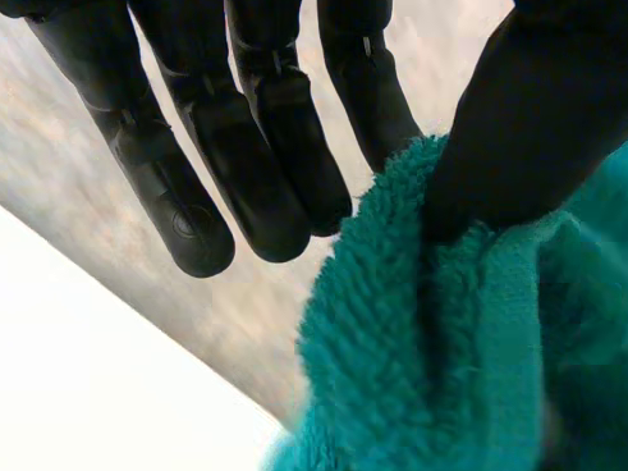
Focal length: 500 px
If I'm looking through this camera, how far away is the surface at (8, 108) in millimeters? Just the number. 438
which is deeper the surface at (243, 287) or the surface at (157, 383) surface at (243, 287)
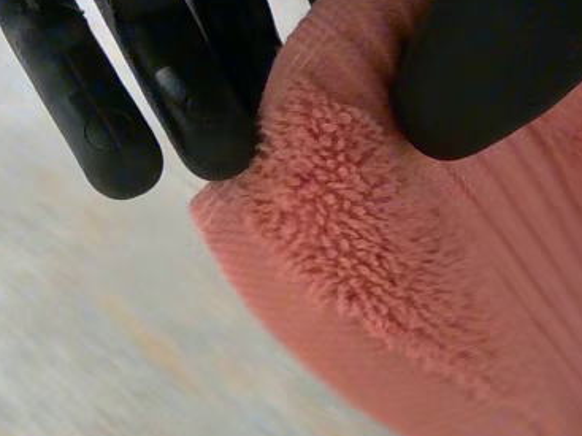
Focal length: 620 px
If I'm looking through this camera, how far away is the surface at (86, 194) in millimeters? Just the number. 587
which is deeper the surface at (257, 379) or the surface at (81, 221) surface at (81, 221)
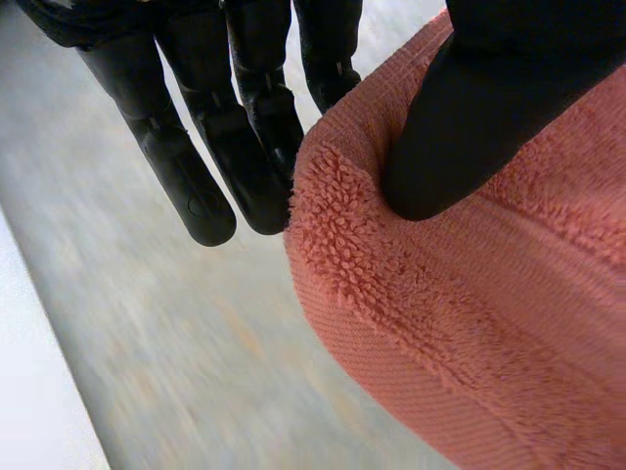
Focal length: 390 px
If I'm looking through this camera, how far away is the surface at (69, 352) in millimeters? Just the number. 550
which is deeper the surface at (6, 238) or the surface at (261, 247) surface at (6, 238)
